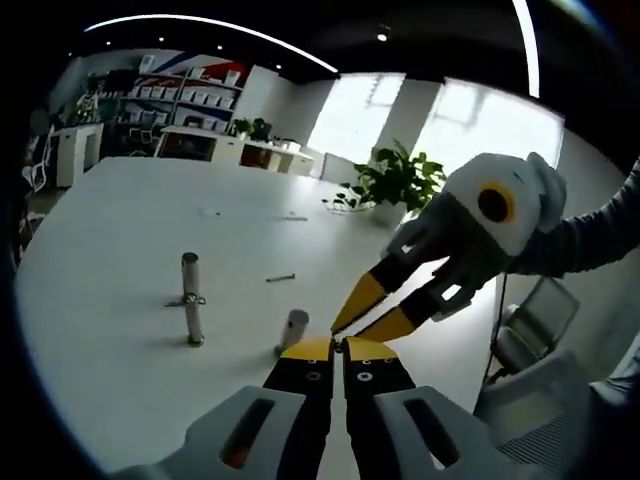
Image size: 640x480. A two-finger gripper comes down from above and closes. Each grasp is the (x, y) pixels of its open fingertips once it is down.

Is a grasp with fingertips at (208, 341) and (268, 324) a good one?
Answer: No

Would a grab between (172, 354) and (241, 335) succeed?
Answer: No

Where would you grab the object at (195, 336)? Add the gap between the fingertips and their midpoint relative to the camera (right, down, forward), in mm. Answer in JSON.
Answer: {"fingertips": [[181, 313], [210, 327]], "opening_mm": 33, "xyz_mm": [-129, 70, 158]}

